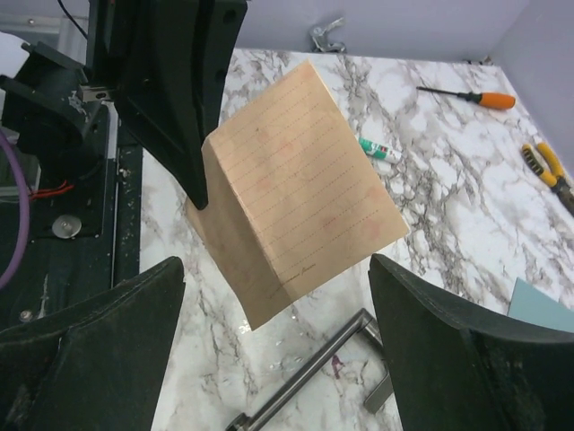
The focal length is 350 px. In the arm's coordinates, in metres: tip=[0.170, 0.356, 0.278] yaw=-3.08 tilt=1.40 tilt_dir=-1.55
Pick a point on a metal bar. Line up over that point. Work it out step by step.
Metal bar: pixel (309, 372)
Where the gripper would land: (262, 294)
Error right in the picture ≈ 0.077 m
Error up in the picture ≈ -0.015 m
Picture right, in the arm's axes = (cos(yaw), sin(yaw)) = (cos(-3.08), sin(-3.08)) = (-0.998, -0.062)
Picture up, in the arm's axes = (-sin(yaw), cos(yaw)) = (0.062, -0.998)
Move = error right × picture right + error up × picture up = 0.077 × (-0.998, -0.062) + (-0.015) × (0.062, -0.998) = (-0.078, 0.010) m
Target = tip + move = (0.170, 0.356) + (-0.078, 0.010) = (0.092, 0.366) m
Distance to move = √((-0.078)² + 0.010²) = 0.079 m
Lined up before moving (within 0.02 m)? 0.079 ≥ 0.02, so no
